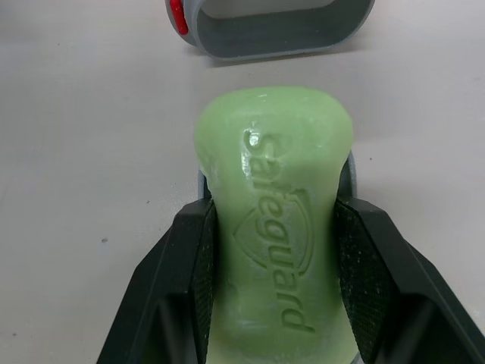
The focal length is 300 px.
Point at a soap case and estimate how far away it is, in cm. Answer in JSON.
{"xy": [260, 36], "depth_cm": 13.1}
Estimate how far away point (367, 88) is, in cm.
12.2
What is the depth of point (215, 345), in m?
0.081
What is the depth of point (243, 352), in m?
0.079
